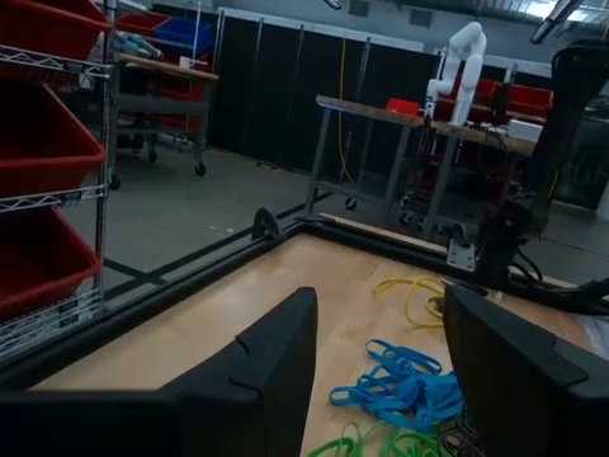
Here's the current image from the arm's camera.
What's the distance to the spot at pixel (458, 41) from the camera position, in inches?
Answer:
92.2 inches
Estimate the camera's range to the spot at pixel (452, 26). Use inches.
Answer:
165.3 inches
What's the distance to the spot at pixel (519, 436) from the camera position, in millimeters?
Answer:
66 millimeters
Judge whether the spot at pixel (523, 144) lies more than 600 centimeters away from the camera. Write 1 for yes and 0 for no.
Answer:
0
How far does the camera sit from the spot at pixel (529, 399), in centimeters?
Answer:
6.3 centimeters
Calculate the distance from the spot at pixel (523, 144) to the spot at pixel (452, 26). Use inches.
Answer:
95.3 inches
